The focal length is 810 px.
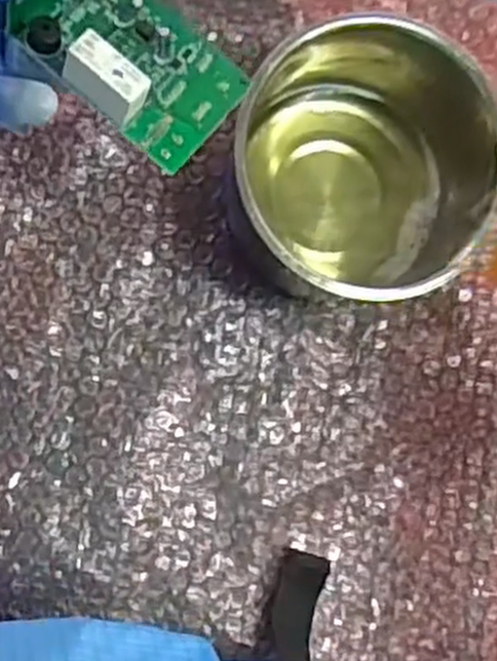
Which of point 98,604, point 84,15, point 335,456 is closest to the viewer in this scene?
point 84,15

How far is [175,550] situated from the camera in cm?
40.1

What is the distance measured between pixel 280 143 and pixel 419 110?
6.7 cm

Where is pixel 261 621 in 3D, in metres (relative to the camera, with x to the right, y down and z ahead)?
(0.007, 0.148, 0.402)

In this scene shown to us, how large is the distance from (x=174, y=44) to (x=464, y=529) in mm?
281

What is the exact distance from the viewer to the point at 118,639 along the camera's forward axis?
0.863ft

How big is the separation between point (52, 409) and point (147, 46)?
173 mm

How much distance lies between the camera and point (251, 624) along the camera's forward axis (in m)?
0.40

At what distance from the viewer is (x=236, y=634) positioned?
398mm

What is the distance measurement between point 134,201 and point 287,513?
0.18 metres

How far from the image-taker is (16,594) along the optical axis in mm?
374

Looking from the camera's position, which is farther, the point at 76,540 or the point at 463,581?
the point at 463,581

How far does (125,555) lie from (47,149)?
0.20 m

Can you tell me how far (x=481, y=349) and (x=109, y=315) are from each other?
197mm

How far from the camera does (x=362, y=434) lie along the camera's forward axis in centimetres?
43.4

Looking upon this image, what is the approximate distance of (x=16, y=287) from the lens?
0.40 meters

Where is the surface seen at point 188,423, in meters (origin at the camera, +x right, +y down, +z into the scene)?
(-0.031, 0.048, 0.411)

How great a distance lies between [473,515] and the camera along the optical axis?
442 millimetres

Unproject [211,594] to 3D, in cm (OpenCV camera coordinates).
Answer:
(-1.9, 13.4, 40.1)

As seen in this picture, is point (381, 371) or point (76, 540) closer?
point (76, 540)

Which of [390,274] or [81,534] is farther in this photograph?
[390,274]

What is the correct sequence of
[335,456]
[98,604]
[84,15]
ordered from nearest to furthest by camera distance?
1. [84,15]
2. [98,604]
3. [335,456]

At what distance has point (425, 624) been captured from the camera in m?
0.43
